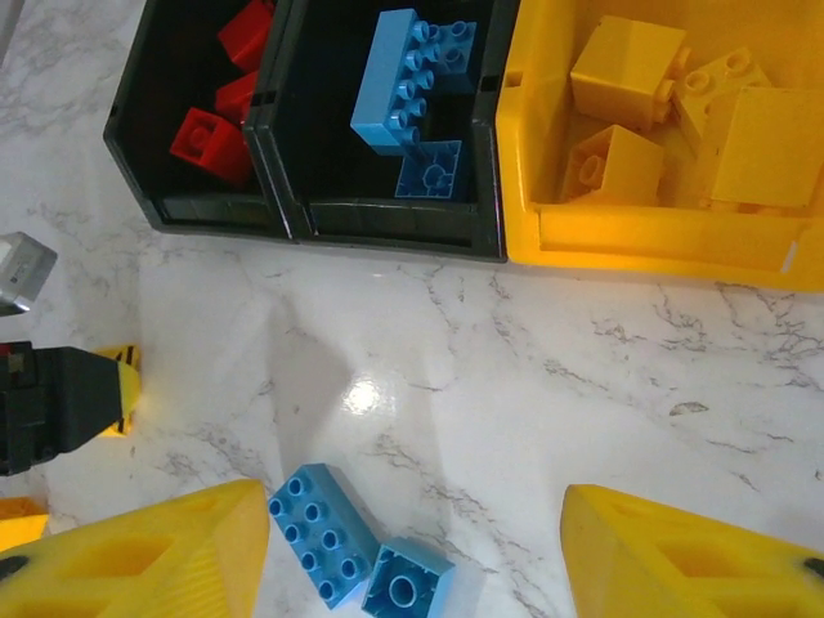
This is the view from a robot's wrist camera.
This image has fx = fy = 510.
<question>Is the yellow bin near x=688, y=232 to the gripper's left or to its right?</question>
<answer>right</answer>
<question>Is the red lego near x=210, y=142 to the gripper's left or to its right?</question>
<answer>left</answer>
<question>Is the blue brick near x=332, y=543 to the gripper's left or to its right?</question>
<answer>left</answer>
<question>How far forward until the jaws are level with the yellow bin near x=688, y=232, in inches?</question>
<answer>4.6 inches</answer>
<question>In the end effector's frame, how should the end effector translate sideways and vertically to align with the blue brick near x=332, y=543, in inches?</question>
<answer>1.6 inches left / 5.2 inches down</answer>
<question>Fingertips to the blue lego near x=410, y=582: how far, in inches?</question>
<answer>6.3 inches</answer>
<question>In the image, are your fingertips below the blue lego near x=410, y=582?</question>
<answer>no</answer>
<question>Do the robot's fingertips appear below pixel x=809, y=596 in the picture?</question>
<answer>no</answer>
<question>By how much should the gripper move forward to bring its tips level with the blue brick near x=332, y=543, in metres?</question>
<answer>0.106 metres</answer>
